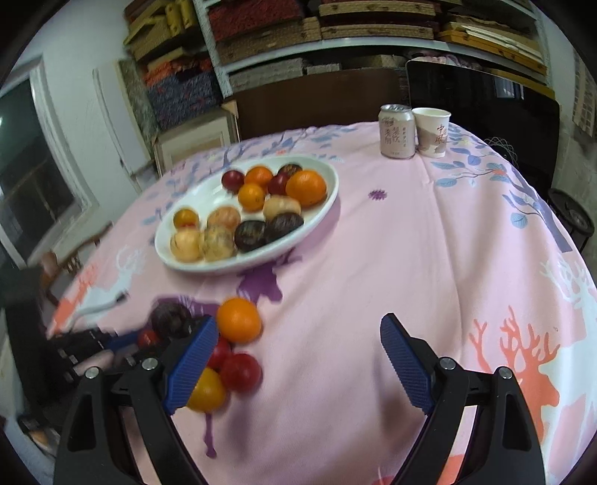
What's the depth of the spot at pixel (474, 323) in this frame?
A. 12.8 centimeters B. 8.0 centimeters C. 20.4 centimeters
A
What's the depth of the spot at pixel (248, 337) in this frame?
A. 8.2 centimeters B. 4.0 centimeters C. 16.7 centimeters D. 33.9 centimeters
C
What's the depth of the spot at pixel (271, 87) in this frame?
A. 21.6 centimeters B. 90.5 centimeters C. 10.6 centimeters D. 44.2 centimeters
B
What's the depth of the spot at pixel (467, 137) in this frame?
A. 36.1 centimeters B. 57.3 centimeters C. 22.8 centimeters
A
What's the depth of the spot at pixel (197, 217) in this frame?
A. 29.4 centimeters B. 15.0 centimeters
A
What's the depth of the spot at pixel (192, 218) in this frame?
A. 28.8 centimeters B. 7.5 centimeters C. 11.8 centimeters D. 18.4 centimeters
A
